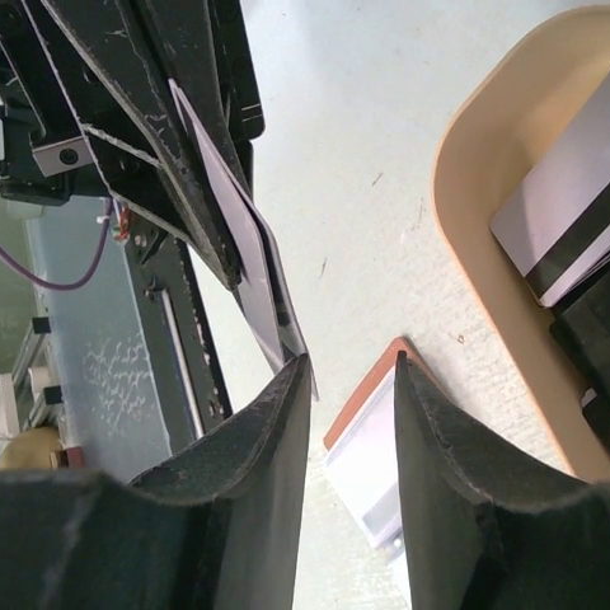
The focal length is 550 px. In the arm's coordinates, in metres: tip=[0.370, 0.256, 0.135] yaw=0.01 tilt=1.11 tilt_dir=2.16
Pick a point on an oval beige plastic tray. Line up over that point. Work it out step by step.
Oval beige plastic tray: at (522, 104)
Where the gripper would land: (518, 343)
Error right in the picture ≈ -0.011 m
Error up in the picture ≈ 0.096 m
Picture right, in the arm's axes = (cos(yaw), sin(yaw)) = (cos(0.01), sin(0.01)) = (1.000, 0.010)
Picture up, in the arm's axes = (-sin(yaw), cos(yaw)) = (-0.010, 1.000)
Move = error right · picture right + error up · picture up = -0.011 · (1.000, 0.010) + 0.096 · (-0.010, 1.000) = (-0.012, 0.096) m
Goal = tip + move = (0.370, 0.256) + (-0.012, 0.096) = (0.358, 0.352) m
Length of the move = √((-0.012)² + 0.096²) = 0.097 m
Lined up already (within 0.02 m)? 0.097 ≥ 0.02, so no
